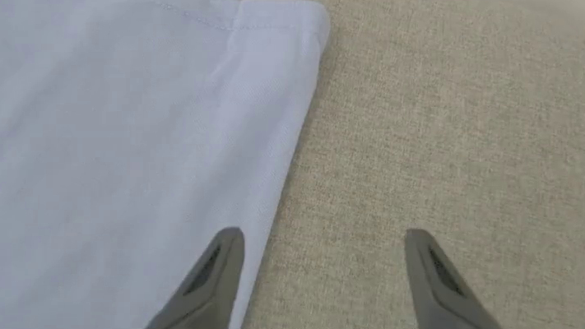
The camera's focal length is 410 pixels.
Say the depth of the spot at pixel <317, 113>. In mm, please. Depth: 216 mm.
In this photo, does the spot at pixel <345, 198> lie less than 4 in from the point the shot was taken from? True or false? false
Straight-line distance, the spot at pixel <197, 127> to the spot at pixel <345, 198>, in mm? The distance is about 81 mm.
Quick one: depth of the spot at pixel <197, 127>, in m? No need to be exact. Looks like 0.21 m.
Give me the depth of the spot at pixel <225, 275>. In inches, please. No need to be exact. About 4 in from the camera.
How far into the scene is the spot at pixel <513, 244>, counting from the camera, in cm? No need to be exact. It's about 19 cm away.
